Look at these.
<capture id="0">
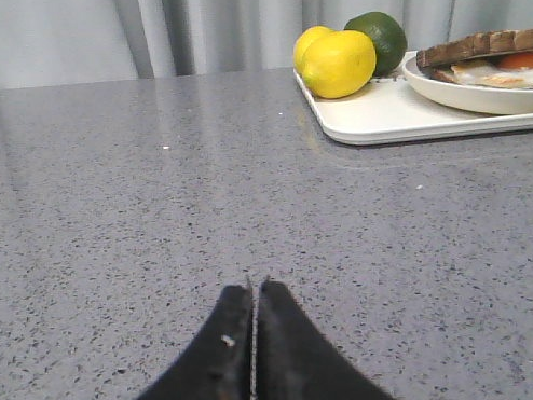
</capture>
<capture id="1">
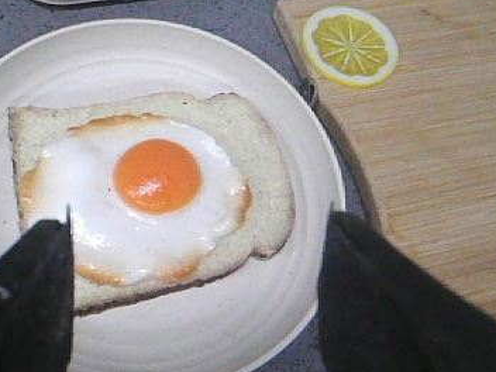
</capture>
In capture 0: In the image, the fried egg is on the right.
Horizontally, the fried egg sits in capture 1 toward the left.
